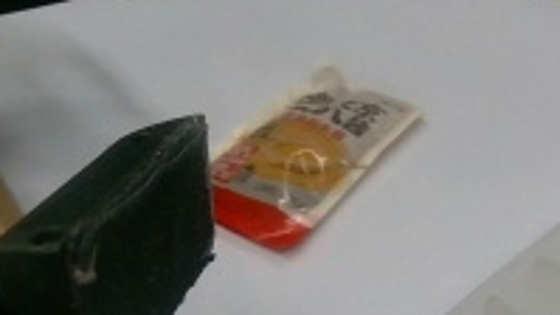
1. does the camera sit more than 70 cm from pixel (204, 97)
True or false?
false
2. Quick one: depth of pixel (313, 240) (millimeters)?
332 mm
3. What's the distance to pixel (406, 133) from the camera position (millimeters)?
401 mm
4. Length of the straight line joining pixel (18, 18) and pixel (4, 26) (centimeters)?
1.7 cm
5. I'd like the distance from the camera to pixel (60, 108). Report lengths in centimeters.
45.3 cm
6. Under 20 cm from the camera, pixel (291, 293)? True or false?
false
